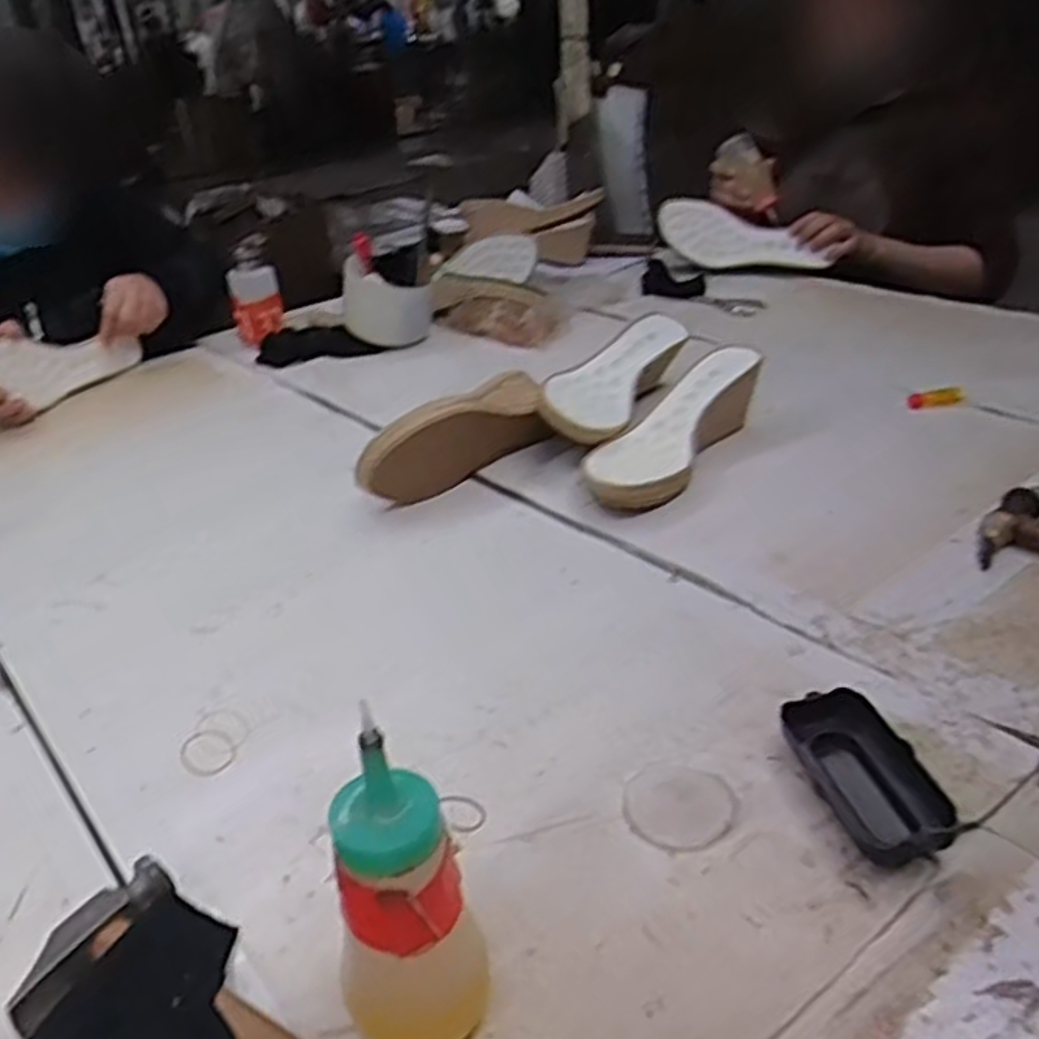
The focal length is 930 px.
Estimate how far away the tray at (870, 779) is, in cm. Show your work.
Edges: (808, 693), (929, 858)
Real size ≈ 11.2 cm
Size in pixels = sqrt((929 - 808)^2 + (858 - 693)^2) = 205 px
Distance from the camera = focal length * real size / size in pixels = 930 * 11.2 / 205 = 50.8 cm
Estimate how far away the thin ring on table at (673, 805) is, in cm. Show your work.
Edges: (621, 810), (739, 810)
Real size ≈ 6.6 cm
Size in pixels = 739 - 621 = 118 px
Distance from the camera = focal length * real size / size in pixels = 930 * 6.6 / 118 = 52.0 cm
